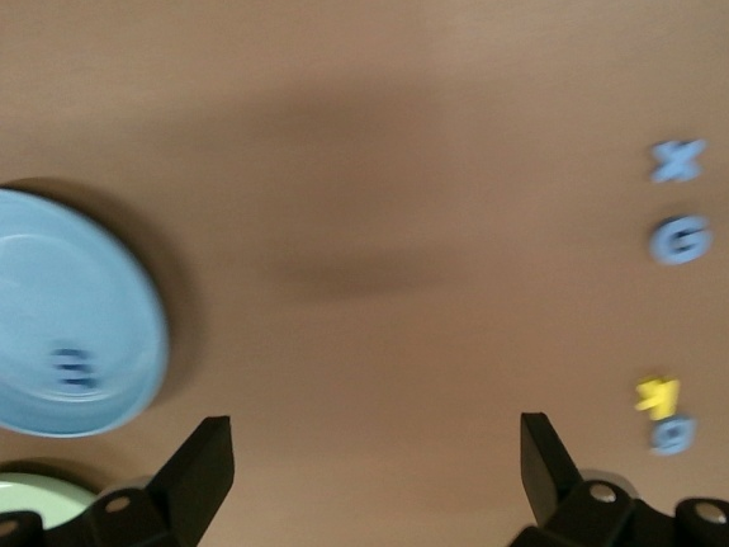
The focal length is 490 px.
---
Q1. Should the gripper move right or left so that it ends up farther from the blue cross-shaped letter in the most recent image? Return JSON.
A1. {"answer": "left"}

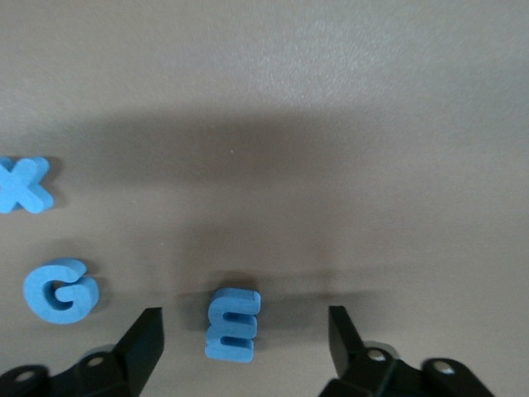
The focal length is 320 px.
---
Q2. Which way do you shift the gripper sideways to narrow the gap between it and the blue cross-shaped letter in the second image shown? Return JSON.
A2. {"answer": "left"}

